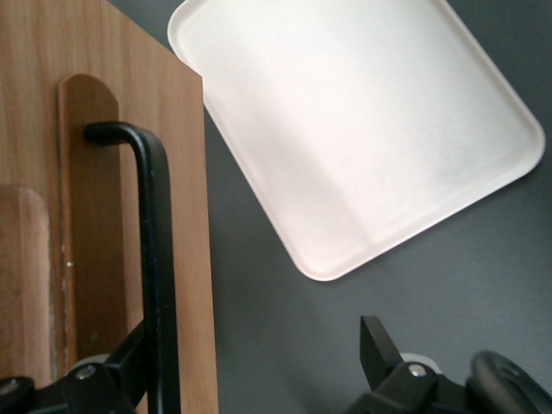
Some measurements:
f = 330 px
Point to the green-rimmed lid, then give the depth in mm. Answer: I'd need a view that shows the green-rimmed lid, and this one doesn't.
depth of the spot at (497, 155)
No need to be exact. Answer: Relative to the camera, the spot at (497, 155) sits at a depth of 329 millimetres.
